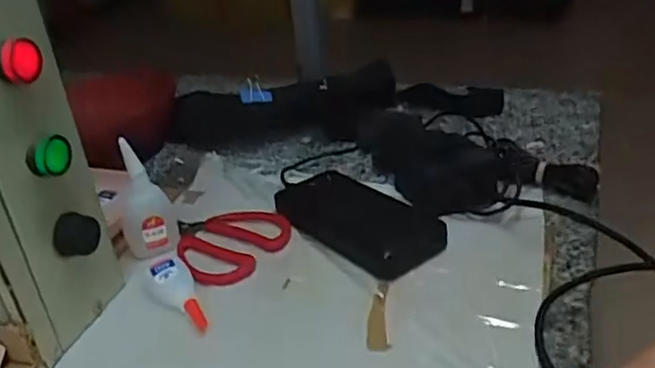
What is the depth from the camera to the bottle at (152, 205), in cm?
57.0
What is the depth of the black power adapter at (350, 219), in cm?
58.2
